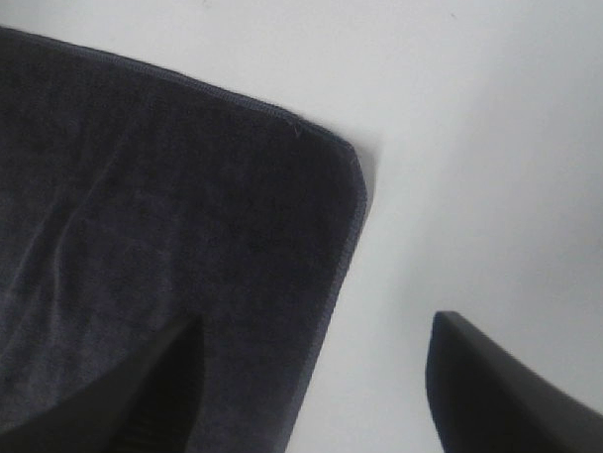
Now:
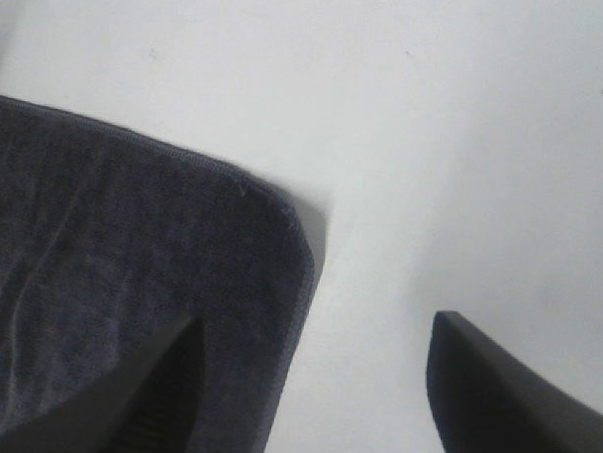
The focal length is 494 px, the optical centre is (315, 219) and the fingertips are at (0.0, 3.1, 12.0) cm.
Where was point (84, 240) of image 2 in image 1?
[133, 177]
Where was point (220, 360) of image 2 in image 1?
[274, 286]
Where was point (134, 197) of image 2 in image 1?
[186, 137]
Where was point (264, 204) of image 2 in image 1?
[318, 145]
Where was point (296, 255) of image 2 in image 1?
[348, 191]
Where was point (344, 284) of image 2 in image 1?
[392, 217]
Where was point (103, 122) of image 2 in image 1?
[152, 65]
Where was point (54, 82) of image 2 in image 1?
[99, 25]
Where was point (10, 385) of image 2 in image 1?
[53, 316]
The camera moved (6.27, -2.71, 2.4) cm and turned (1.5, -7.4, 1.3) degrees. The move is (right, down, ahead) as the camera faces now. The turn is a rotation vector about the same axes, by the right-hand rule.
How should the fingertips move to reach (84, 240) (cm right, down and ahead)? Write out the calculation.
In image 1: (133, 177)
Lens distortion: small
Without the rotation = (133, 177) rotated by (-1.5, 7.4, -1.3) degrees = (202, 195)
Parallax in x = 202 - 84 = 118 px
Pixels from centre = 202 - 315 = -113 px
Depth = (focal length * move right - pixels from centre * move ahead) / parallax = (494 * 6.27 - (-113) * 2.4) / 118 = (3097.38 - (-271.2)) / 118 = 3368.58 / 118 = 28.5 cm
Right of the camera ~ -13.2 cm
Down from the camera ~ 1.2 cm
Offset = (right, down, depth) - fingertips = (-13.2, 1.2, 28.5) - (0.0, 3.1, 12.0) = (-13.2, -1.9, 16.5) cm
Between the fingers? no
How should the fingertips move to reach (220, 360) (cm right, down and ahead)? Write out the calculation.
In image 1: (274, 286)
Lens distortion: small
Without the rotation = (274, 286) rotated by (-1.5, 7.4, -1.3) degrees = (340, 299)
Parallax in x = 340 - 220 = 120 px
Pixels from centre = 340 - 315 = 25 px
Depth = (focal length * move right - pixels from centre * move ahead) / parallax = (494 * 6.27 - 25 * 2.4) / 120 = (3097.38 - 60) / 120 = 3037.38 / 120 = 25.3 cm
Right of the camera = (x - centre x) * depth / focal length = (220 - 315) * 25.3 / 494 = -4.9 cm
Down from the camera = (y - centre y) * depth / focal length = (360 - 219) * 25.3 / 494 = 7.2 cm
Offset = (right, down, depth) - fingertips = (-4.9, 7.2, 25.3) - (0.0, 3.1, 12.0) = (-4.9, 4.1, 13.3) cm
Between the fingers? no
